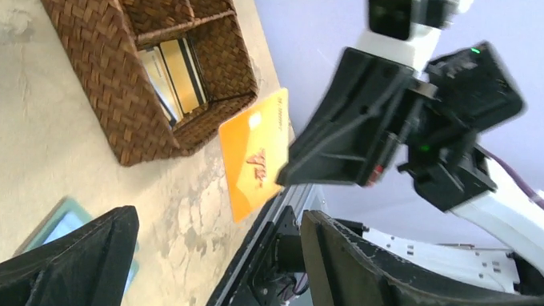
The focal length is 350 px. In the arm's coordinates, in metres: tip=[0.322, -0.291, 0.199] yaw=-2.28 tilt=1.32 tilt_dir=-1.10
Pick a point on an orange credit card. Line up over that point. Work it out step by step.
Orange credit card: at (255, 156)
Spot straight below the gripper: (6, 229)
Offset right in the image ≈ 0.061 m
Offset up in the image ≈ 0.044 m
Image right, in the arm's axes = (cos(yaw), sin(yaw)) = (cos(-2.28), sin(-2.28)) = (-0.651, -0.759)
Image up, in the arm's axes = (-sin(yaw), cos(yaw)) = (0.759, -0.651)
Move = offset right · image right + offset up · image up = 0.061 · (-0.651, -0.759) + 0.044 · (0.759, -0.651) = (-0.006, -0.075) m
Goal = tip + move = (0.322, -0.291) + (-0.006, -0.075) = (0.316, -0.366) m
Length of the move = √((-0.006)² + (-0.075)²) = 0.075 m
Lined up to begin with (within 0.02 m)? 0.075 ≥ 0.02, so no
